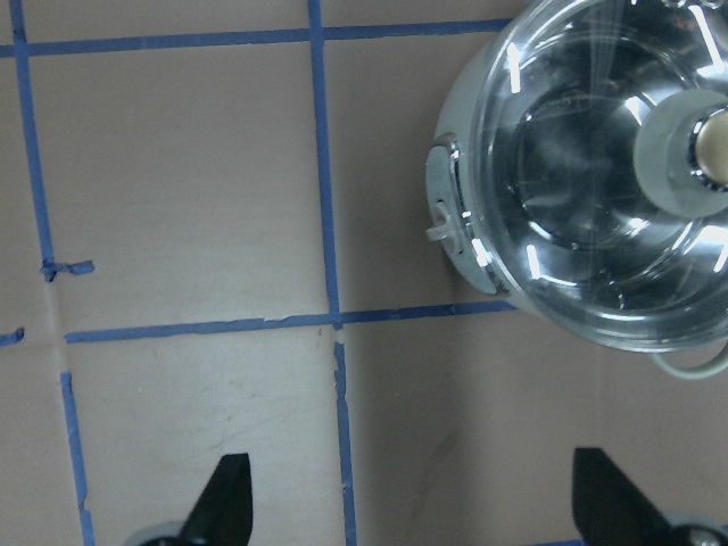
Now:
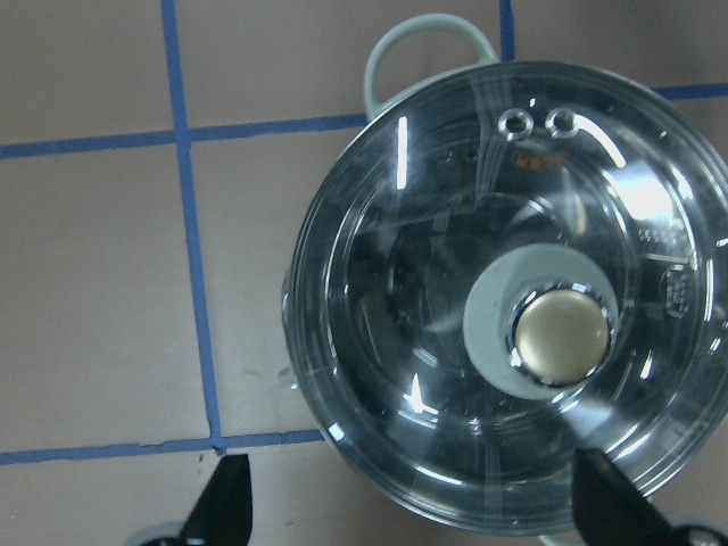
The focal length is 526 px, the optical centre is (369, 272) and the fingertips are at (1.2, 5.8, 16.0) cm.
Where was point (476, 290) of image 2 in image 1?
[645, 127]
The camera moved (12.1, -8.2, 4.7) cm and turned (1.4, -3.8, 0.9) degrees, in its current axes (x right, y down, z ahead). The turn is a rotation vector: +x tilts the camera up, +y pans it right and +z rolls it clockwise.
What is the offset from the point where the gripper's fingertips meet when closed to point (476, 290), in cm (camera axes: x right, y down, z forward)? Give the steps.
In image 1: (645, 127)
Lens distortion: small
Without the rotation = (645, 127) rotated by (-1.4, 3.8, -0.9) degrees = (687, 131)
Disparity in x = 687 − 476 = 211 px
Pixels from centre = 687 − 369 = 318 px
Depth = (focal length × move right − pixels from centre × move ahead) / disparity = (526 × 12.1 − 318 × 4.7) / 211 = (6364.6 − 1494.6) / 211 = 4870 / 211 = 23.1 cm
Right of the camera = (x − centre x) × depth / focal length = (476 − 369) × 23.1 / 526 = 4.7 cm
Down from the camera = (y − centre y) × depth / focal length = (290 − 272) × 23.1 / 526 = 0.8 cm
From the fingertips = (right, down, depth) − fingertips = (4.7, 0.8, 23.1) − (1.2, 5.8, 16.0) = (3.5, -5.0, 7.1) cm
Between the fingers? no
